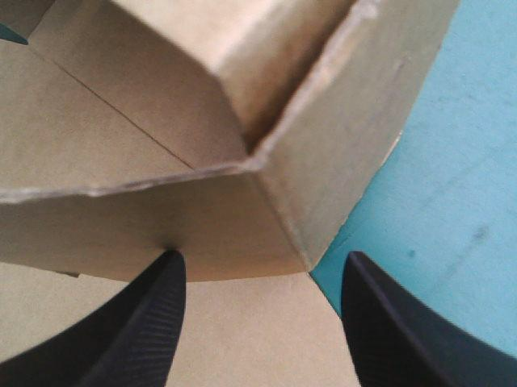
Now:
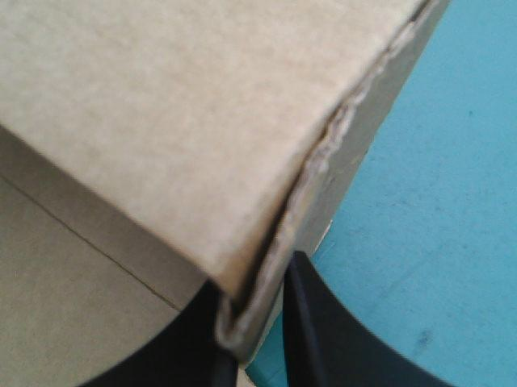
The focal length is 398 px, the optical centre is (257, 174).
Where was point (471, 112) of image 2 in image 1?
out of view
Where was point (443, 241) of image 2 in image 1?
[511, 137]
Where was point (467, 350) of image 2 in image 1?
out of view
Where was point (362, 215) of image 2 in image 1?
[422, 111]
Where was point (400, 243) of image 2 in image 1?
[462, 139]
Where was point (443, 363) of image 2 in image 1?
[499, 257]
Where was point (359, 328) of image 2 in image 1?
on the gripper
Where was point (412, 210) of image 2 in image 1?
[478, 105]
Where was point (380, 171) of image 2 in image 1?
[446, 64]
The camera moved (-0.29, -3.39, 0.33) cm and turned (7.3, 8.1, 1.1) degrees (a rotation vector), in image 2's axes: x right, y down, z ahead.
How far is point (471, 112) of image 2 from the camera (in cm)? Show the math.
Same point in image 1: out of view, so can't triangulate
Depth by eye: about 26.7 cm
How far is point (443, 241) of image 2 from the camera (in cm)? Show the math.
Same point in image 1: (511, 137)
Lens distortion: small
With the camera's turn undone = (511, 137) rotated by (-7.3, -8.1, -1.1) degrees = (437, 185)
Shift in y = 185 - 241 = -56 px
Pixels from centre = 185 - 174 = 11 px
Depth = (focal length * move down - pixels from centre * move ahead) / shift = (398 * (-3.39) - 11 * 0.33) / (-56) = (-1349.22 - 3.63) / (-56) = -1352.85 / (-56) = 24.2 cm
